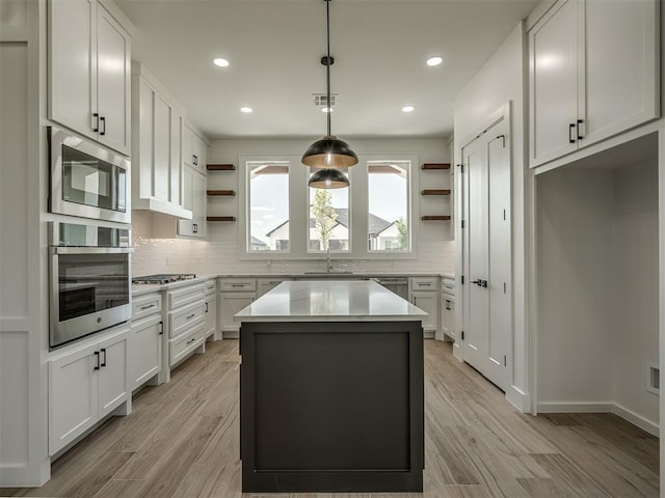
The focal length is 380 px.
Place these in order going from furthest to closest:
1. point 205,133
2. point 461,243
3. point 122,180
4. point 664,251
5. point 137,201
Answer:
point 205,133 > point 461,243 > point 137,201 > point 122,180 > point 664,251

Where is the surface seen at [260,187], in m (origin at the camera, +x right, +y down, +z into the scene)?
(-1.12, -0.96, 5.82)

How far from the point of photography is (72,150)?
2125 millimetres

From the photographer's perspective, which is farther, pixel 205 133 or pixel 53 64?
pixel 205 133

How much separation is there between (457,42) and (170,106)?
113 inches

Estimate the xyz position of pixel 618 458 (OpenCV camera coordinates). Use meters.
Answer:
(1.64, 1.20, 2.16)

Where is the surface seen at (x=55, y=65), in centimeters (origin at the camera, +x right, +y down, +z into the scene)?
(-147, -98, 200)

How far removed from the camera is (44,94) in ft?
6.35

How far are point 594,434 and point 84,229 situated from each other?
11.3 ft

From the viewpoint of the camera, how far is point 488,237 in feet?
11.2

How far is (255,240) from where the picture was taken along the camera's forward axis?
19.0 feet

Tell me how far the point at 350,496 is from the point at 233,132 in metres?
4.84

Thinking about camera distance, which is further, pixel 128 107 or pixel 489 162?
pixel 489 162

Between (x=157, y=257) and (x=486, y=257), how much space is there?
3.75 m

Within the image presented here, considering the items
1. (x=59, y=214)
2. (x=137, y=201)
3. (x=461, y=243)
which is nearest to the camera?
(x=59, y=214)

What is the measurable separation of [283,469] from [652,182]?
286 cm

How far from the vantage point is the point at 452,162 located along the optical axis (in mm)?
5508

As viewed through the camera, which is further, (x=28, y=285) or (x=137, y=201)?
(x=137, y=201)

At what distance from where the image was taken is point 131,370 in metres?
2.83

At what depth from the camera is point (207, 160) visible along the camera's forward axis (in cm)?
568

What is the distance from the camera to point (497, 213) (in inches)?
128

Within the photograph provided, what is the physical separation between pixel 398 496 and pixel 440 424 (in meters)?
0.90

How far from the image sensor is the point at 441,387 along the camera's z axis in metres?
3.35
